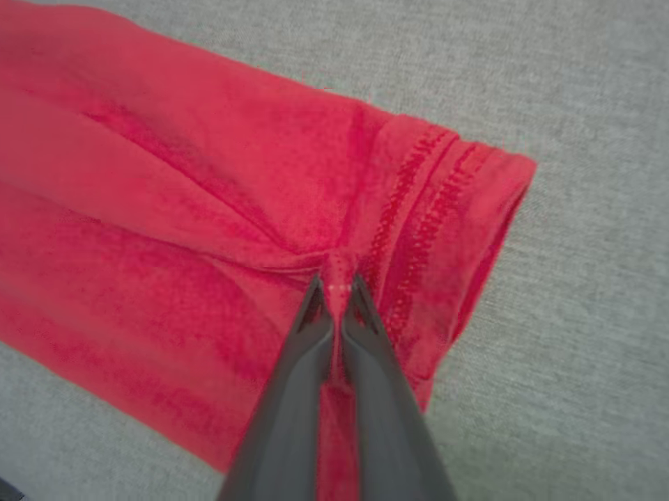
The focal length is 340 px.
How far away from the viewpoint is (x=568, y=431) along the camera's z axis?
9.9 cm

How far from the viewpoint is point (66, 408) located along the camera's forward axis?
12.8 centimetres

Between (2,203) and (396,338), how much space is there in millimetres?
169

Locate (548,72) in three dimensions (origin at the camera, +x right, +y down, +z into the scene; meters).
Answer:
(0.072, -0.060, 0.115)

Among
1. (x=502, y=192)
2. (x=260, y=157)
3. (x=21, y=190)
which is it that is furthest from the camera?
(x=21, y=190)

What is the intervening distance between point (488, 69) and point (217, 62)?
9.4 centimetres

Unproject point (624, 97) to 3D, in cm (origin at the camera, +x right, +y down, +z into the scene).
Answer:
(9.4, -5.0, 11.1)

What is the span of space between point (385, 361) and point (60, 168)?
0.446 feet

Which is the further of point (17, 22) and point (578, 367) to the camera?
point (17, 22)

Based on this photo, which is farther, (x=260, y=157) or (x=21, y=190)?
(x=21, y=190)

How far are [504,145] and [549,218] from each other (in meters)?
0.027

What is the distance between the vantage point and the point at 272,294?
0.362 feet

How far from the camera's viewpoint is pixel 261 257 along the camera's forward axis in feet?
0.355

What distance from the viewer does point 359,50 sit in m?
0.125

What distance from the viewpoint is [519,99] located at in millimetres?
114

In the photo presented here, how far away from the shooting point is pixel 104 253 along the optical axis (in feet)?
0.415

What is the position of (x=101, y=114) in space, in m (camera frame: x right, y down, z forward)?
(-0.088, -0.052, 0.124)

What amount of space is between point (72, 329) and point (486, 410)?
0.149m

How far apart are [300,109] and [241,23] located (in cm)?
5.8

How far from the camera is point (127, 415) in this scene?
12.3 cm

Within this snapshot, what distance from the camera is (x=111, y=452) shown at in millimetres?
123

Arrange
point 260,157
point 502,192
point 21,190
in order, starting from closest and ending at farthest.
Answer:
point 502,192, point 260,157, point 21,190
